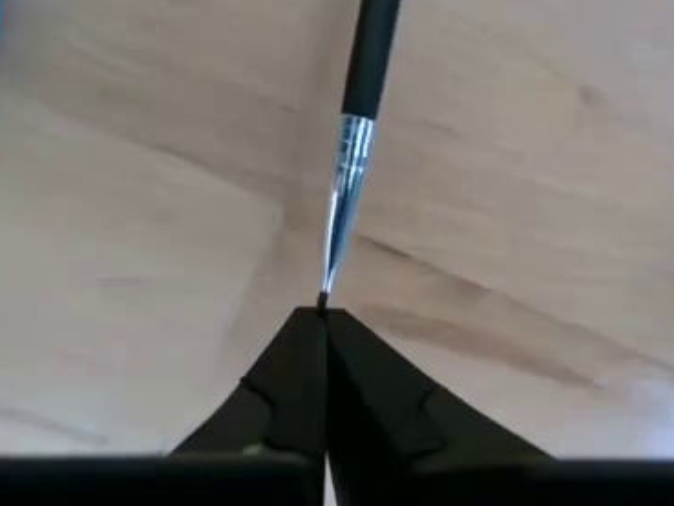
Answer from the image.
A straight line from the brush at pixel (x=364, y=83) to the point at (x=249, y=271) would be 2 in long.
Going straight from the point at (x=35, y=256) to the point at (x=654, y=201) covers 5 in.
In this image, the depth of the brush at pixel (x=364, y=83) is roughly 4 in.
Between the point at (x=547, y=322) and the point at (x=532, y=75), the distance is 2 in.
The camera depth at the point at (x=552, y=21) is 5 in.
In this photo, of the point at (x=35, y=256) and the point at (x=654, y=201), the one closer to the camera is the point at (x=35, y=256).
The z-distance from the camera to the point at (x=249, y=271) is 5 in.
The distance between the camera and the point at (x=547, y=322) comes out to 6 in.
